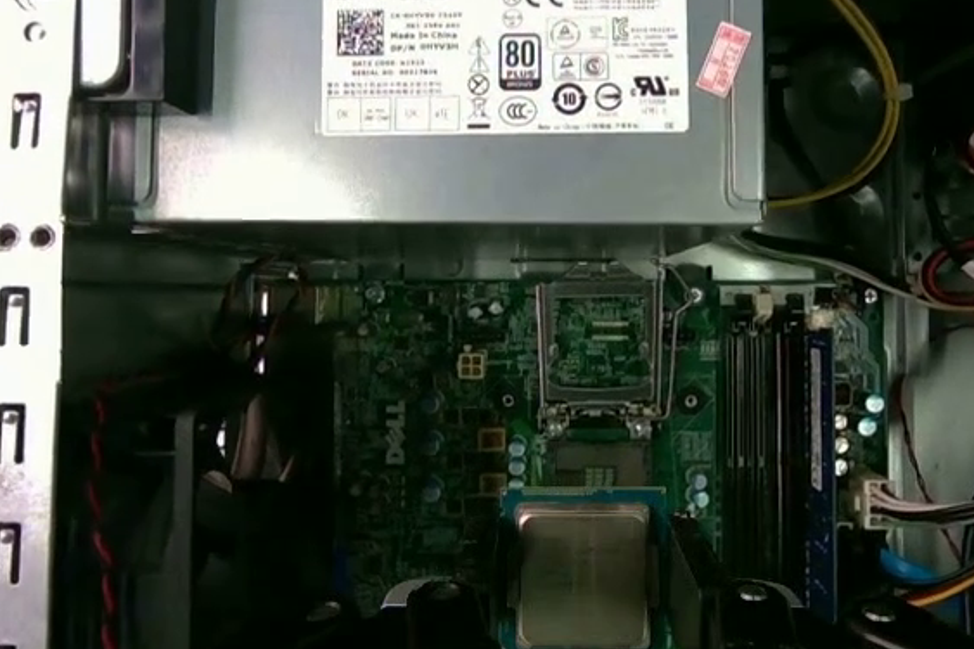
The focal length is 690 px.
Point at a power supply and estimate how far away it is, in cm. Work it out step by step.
Location: (459, 35)
Opposite edges: (217, 38), (762, 41)
Size in the image = √((762 - 217)² + (41 - 38)²) = 545 px
Real size ≈ 11.6 cm
Distance = focal length × real size / size in the image = 690 × 11.6 / 545 = 14.7 cm
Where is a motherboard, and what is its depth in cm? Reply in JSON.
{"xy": [426, 435], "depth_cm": 28.2}
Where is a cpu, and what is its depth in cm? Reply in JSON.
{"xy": [582, 575], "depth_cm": 15.0}
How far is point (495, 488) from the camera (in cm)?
27.5
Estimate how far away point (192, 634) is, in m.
0.14
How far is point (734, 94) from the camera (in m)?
0.14
